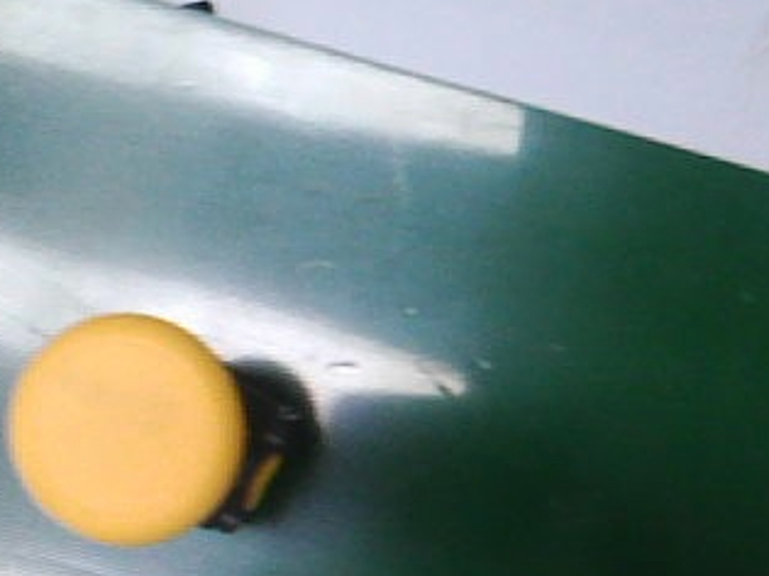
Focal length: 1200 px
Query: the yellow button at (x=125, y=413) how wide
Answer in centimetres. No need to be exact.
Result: 4cm
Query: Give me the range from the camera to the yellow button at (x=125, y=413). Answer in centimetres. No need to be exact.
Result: 18cm
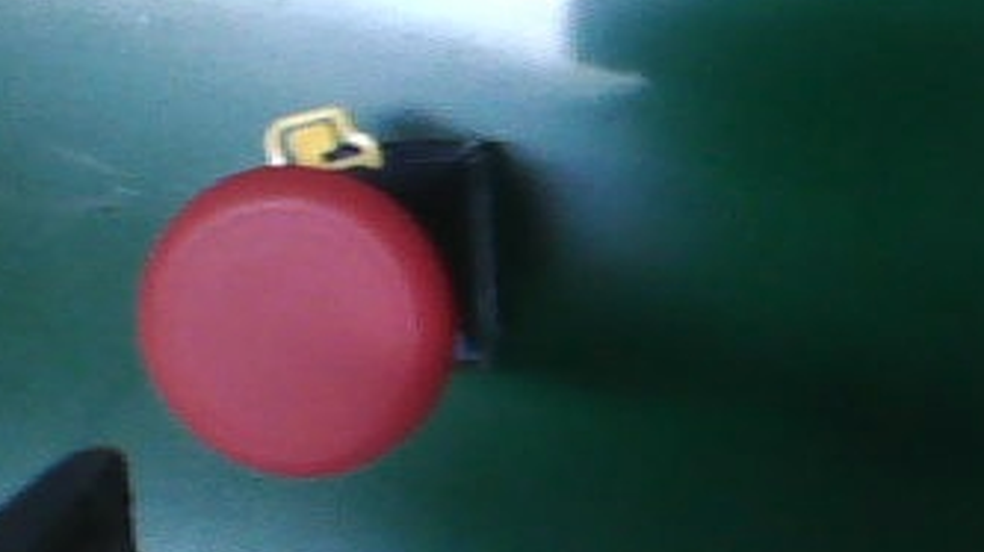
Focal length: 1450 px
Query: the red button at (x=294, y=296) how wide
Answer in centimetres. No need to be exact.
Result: 3cm
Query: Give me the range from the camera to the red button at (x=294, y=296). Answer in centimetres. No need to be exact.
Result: 16cm
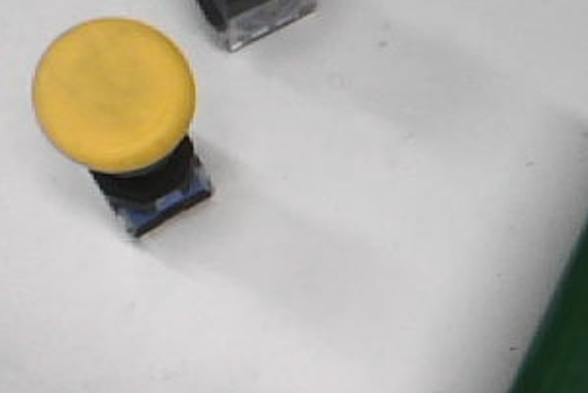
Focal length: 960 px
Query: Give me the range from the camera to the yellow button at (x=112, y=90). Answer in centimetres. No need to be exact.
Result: 23cm
